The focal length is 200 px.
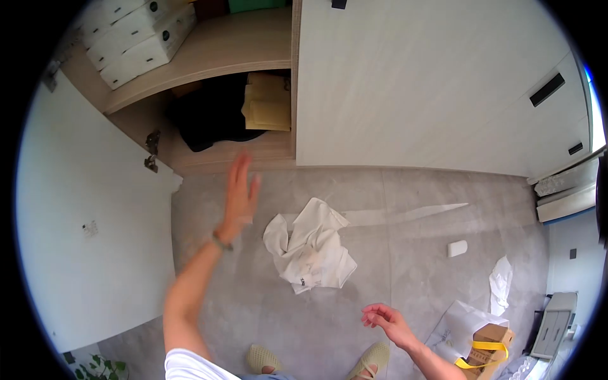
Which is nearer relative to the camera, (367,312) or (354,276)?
(367,312)

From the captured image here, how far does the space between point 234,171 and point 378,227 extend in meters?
0.436

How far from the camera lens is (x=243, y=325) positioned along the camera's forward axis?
47.4 centimetres

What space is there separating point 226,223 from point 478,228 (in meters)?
0.931

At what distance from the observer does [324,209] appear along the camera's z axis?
561mm

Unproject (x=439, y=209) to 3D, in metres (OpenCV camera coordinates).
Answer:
(0.461, 0.036, 0.614)

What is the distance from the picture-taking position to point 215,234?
345 mm

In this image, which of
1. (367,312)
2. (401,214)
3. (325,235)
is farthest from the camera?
(401,214)

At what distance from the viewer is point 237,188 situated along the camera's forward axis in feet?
1.245

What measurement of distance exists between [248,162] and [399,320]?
468 mm

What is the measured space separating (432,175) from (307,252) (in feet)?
1.726

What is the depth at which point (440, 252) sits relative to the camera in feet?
1.913

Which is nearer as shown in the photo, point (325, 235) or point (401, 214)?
point (325, 235)

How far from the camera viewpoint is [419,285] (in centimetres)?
54.4

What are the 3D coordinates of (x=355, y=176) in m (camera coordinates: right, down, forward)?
(0.130, -0.076, 0.607)

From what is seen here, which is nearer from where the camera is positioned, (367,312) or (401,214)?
(367,312)

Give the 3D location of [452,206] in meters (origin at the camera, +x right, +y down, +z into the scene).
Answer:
(0.538, 0.024, 0.624)

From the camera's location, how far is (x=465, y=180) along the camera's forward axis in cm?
65.3

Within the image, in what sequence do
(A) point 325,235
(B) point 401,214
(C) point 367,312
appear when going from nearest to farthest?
(C) point 367,312
(A) point 325,235
(B) point 401,214

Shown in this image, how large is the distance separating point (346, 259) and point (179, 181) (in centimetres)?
58.6

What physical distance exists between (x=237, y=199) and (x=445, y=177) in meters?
0.729

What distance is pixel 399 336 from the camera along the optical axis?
0.298 metres

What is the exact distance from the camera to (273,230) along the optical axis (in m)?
0.538
